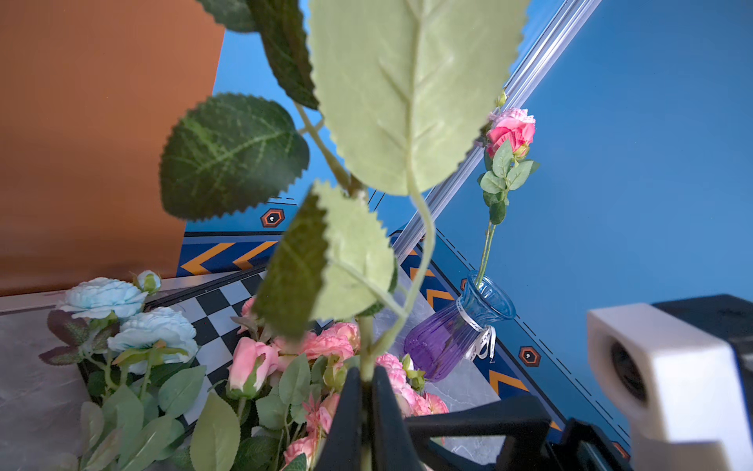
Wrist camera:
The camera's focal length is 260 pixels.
### A robot must accept the correct claim about distance to the camera. Which does it accept: the pale pink bloom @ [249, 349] is nearer or the vase is nearer?
the pale pink bloom is nearer

### Sweeping the pale pink bloom away from the vase means moving it which way in the image, right or left?
left

### If this image were split down the middle into two tiles, which tile would hold the pale pink bloom, left or right?
left

### Stretching a string straight from the camera to each, which of the vase or the pale pink bloom needs more string?
the vase

